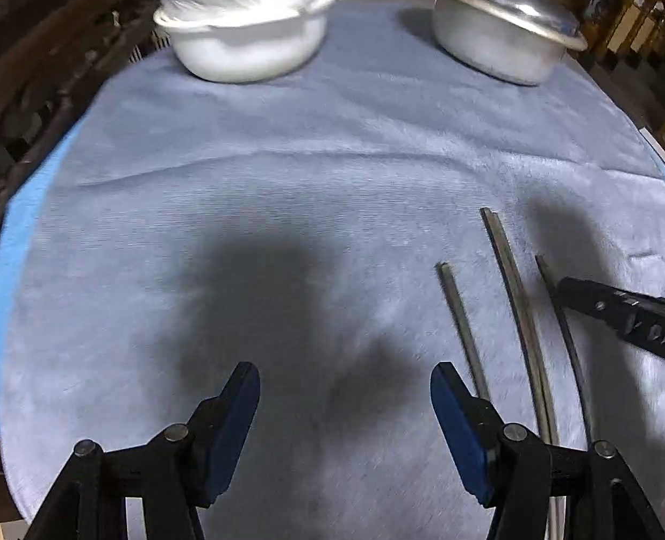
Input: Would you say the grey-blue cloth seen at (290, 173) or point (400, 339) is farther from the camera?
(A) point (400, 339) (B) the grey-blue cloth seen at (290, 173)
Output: B
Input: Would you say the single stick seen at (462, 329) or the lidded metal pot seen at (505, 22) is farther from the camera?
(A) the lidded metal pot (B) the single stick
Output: A
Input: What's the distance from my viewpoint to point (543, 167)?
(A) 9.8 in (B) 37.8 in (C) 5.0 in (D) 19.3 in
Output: A
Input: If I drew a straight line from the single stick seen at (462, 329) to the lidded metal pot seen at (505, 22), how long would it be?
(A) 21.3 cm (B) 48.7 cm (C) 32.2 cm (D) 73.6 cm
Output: C
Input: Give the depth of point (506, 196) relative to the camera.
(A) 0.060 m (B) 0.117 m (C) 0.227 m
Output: C
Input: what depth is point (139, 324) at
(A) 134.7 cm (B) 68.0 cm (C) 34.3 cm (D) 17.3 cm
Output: D
